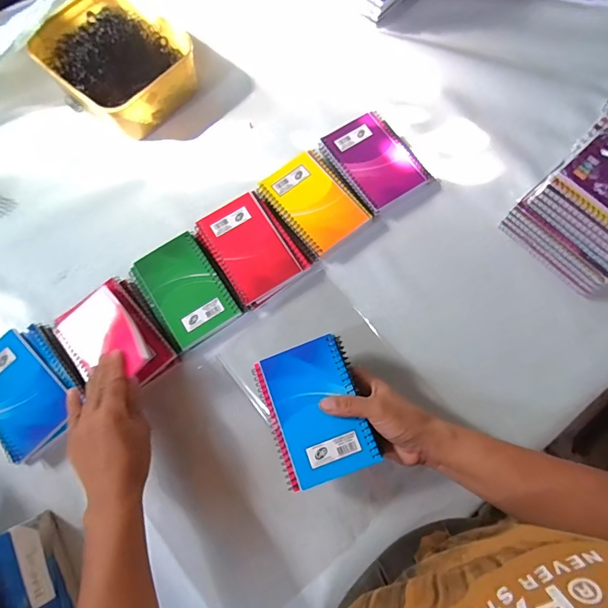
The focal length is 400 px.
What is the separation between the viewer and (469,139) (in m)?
0.56

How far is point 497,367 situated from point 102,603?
1.456ft

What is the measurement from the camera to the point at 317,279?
504mm

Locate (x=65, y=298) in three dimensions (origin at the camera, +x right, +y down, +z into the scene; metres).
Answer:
(-0.303, -0.007, 0.511)

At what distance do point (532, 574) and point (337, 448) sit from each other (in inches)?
7.14

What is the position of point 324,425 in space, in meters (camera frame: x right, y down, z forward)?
(0.020, 0.119, 0.392)

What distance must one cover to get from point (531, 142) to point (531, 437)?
39.3 centimetres

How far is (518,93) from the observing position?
59.2cm

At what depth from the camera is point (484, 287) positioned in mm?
497

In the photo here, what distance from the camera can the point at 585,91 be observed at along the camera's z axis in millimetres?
571

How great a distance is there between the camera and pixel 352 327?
19.22 inches

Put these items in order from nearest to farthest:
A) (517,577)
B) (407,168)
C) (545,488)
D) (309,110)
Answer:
(517,577), (545,488), (407,168), (309,110)

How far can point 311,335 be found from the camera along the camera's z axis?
0.49 meters

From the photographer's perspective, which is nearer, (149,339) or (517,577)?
(517,577)

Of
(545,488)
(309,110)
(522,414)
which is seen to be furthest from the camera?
(309,110)

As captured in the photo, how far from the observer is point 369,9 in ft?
1.99

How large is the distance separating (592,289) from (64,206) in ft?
2.20

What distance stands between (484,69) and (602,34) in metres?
0.18

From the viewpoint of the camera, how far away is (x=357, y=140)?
540 millimetres

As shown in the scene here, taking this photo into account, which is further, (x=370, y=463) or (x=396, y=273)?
(x=396, y=273)

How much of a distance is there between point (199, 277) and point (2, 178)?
1.068ft

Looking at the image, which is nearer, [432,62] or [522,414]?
[522,414]

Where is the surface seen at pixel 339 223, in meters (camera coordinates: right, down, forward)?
(0.045, -0.103, 0.514)
